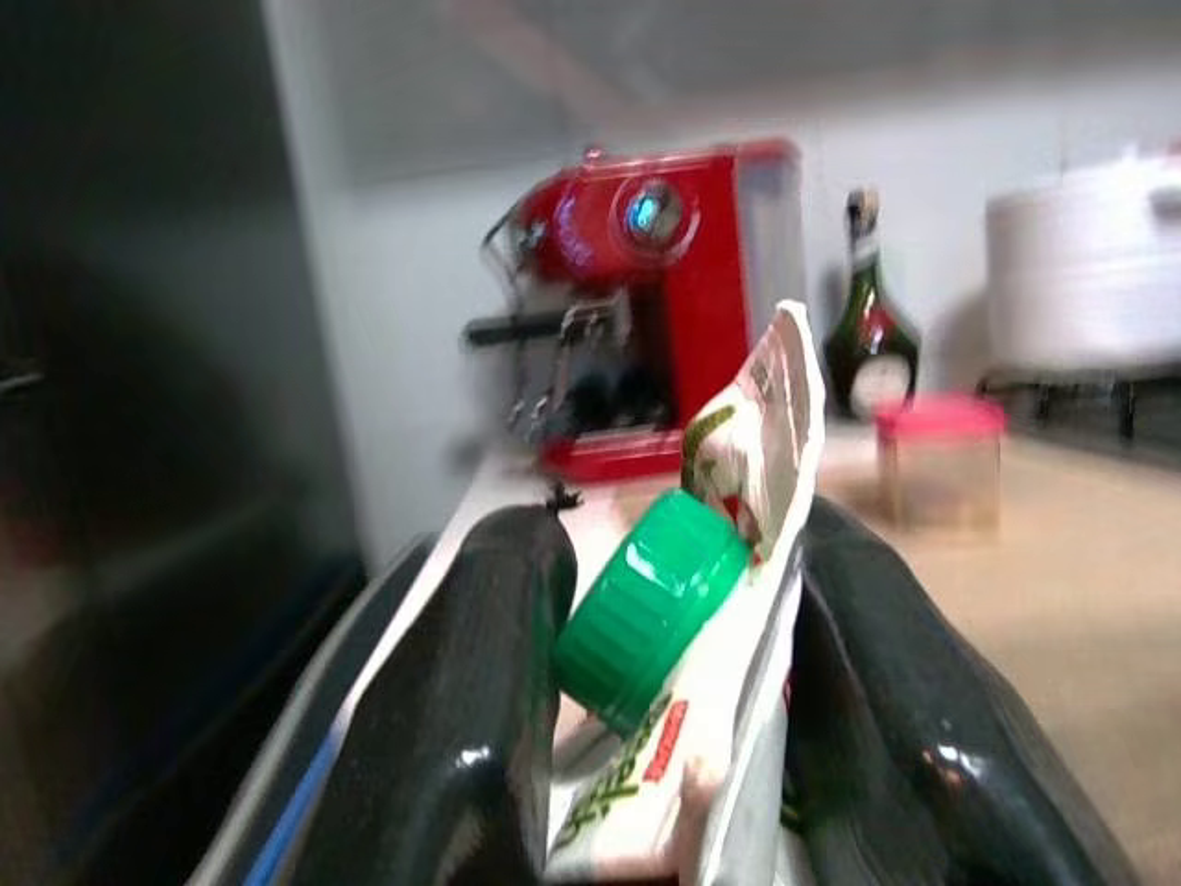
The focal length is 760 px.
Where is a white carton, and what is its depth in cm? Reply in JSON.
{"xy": [739, 722], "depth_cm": 6.7}
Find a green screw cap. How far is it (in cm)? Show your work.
Pixel: (646, 598)
Edge pixels: (581, 704), (715, 512)
Span in the image = √((715 - 581)² + (704 - 512)²) = 234 px
Actual span ≈ 2.5 cm
Distance = focal length · actual span / span in the image = 760 · 2.5 / 234 = 8.1 cm
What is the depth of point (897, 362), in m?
0.754
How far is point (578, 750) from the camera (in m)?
0.078
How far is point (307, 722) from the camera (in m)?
0.458
